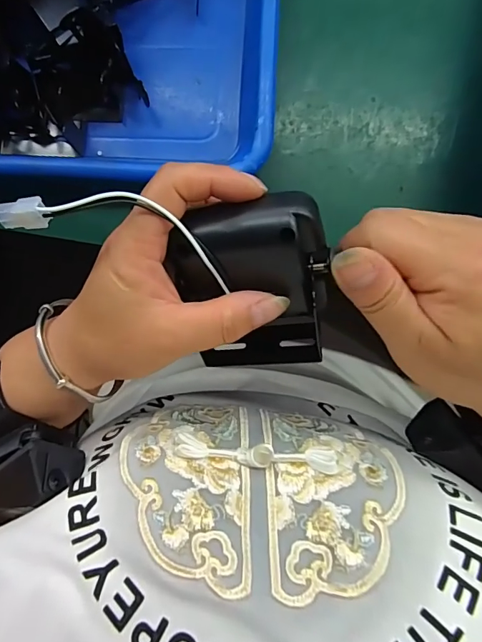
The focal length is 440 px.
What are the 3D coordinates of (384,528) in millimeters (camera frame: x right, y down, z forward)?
(57, 85, 216)

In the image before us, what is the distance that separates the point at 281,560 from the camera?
0.684ft

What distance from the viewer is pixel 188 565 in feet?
0.651

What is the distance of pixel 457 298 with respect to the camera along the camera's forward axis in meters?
0.181

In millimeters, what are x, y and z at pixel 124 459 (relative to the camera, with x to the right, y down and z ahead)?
(-60, 65, 220)

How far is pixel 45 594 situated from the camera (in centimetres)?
17.7

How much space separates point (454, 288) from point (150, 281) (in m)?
0.120

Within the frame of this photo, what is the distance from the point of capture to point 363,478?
0.231 metres

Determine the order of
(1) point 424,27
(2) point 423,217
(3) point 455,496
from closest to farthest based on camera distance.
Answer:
(2) point 423,217 < (3) point 455,496 < (1) point 424,27

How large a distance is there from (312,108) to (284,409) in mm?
188

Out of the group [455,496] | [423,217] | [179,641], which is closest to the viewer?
[179,641]

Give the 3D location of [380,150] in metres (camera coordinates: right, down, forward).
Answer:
(0.084, -0.109, 0.274)

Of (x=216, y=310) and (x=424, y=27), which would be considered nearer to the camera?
(x=216, y=310)

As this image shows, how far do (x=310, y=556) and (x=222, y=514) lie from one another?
40 millimetres

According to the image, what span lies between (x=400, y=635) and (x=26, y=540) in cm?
15.3

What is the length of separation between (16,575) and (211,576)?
0.079 meters

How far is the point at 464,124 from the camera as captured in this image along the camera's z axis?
274 millimetres

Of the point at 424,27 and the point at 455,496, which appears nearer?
the point at 455,496

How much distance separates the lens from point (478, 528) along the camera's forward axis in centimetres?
22.1

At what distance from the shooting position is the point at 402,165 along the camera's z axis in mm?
276

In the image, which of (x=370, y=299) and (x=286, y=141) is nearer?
(x=370, y=299)

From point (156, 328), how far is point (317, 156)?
6.29 inches

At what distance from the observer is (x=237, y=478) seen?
225mm
